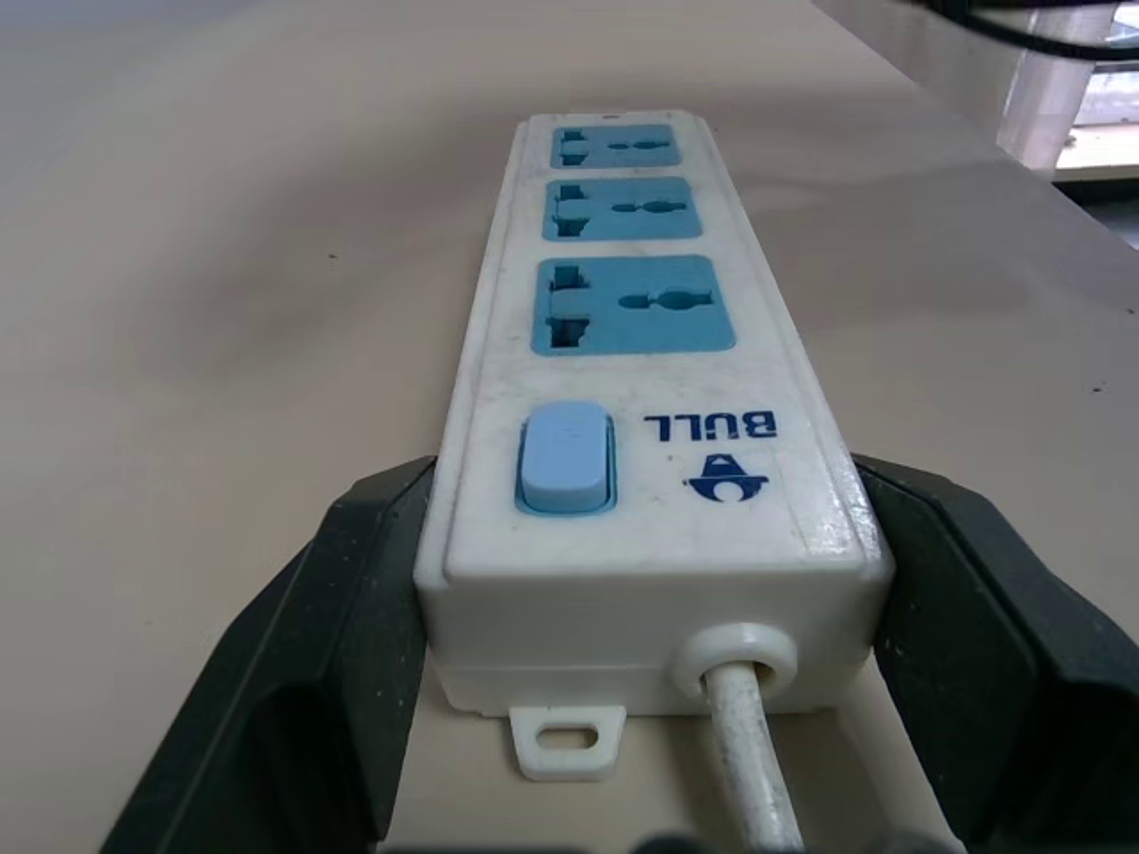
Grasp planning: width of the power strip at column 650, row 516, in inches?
2.3 inches, roughly.
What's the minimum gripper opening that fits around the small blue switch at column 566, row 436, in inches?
Just about 0.4 inches.
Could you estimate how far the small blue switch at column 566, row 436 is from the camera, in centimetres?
I'd estimate 9.2 centimetres.
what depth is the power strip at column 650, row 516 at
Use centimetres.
The power strip at column 650, row 516 sits about 8.6 centimetres away.
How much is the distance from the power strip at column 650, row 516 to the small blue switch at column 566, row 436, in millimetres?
Around 16 millimetres, point to point.
